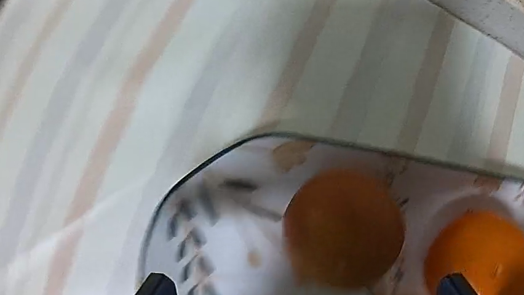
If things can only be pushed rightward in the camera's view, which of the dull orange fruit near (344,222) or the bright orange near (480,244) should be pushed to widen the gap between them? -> the bright orange
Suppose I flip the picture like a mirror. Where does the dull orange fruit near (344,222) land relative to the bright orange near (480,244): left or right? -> right
